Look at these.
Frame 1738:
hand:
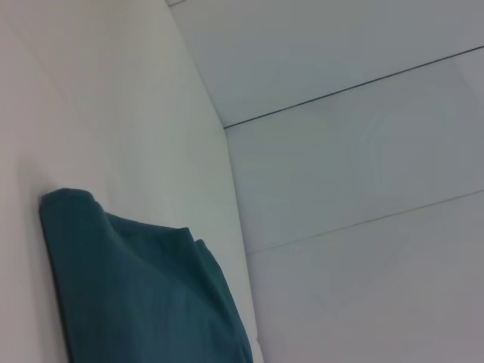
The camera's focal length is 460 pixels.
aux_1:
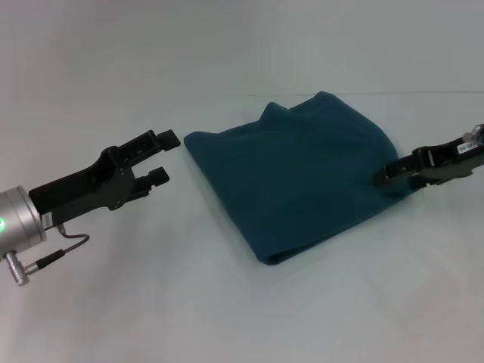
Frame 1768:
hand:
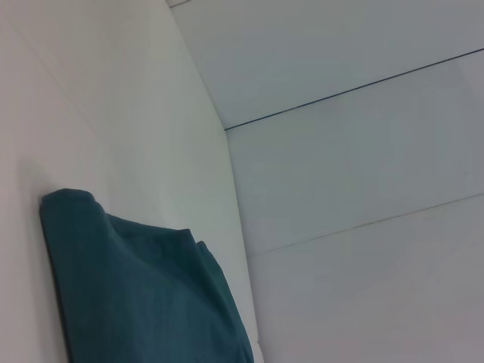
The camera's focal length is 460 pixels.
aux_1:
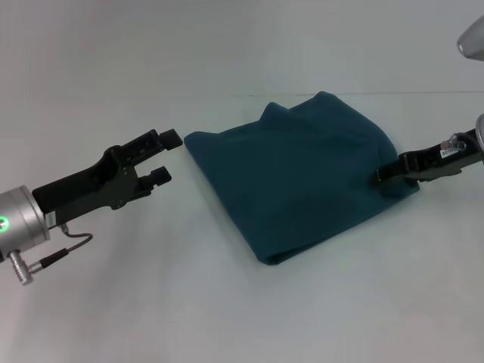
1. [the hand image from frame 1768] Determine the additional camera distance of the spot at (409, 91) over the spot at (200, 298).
The spot at (409, 91) sits 72.6 cm further back.
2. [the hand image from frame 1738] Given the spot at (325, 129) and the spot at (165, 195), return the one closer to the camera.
The spot at (165, 195), it seems.
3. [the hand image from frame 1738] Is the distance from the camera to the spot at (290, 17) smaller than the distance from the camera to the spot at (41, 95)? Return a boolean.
false
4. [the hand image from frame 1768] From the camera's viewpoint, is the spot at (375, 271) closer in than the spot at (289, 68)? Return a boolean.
true
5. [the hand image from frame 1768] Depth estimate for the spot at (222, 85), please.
Looks like 110.0 cm.
